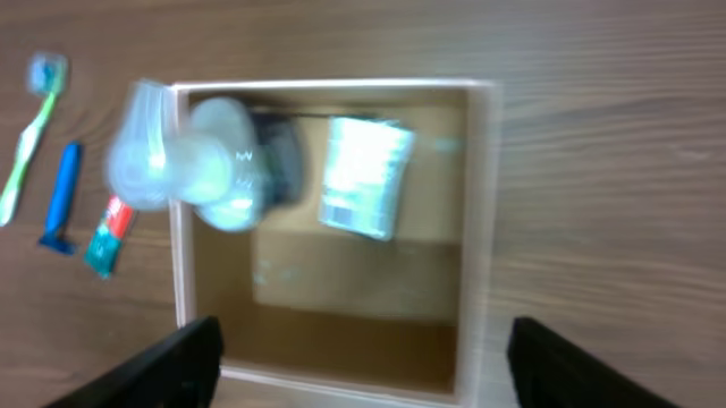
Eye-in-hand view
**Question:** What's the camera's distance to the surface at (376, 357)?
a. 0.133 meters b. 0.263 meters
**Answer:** b

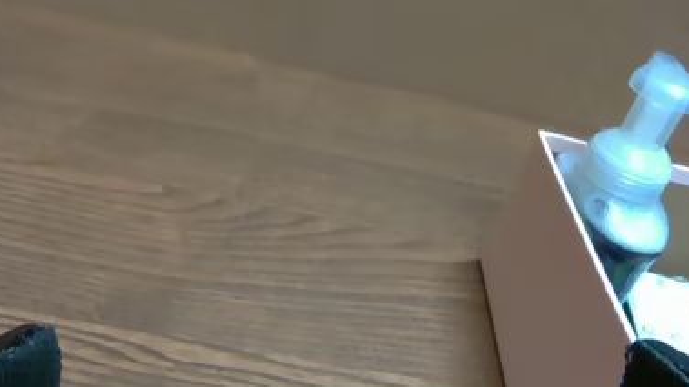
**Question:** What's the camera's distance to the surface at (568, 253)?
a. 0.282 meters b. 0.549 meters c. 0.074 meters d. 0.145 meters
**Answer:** a

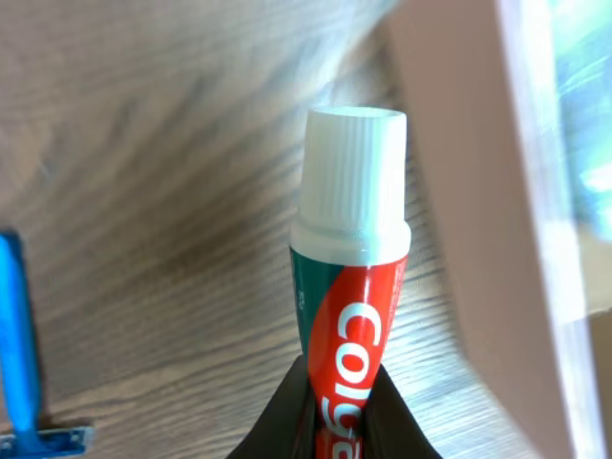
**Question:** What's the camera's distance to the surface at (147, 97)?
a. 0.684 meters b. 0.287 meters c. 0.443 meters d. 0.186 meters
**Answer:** d

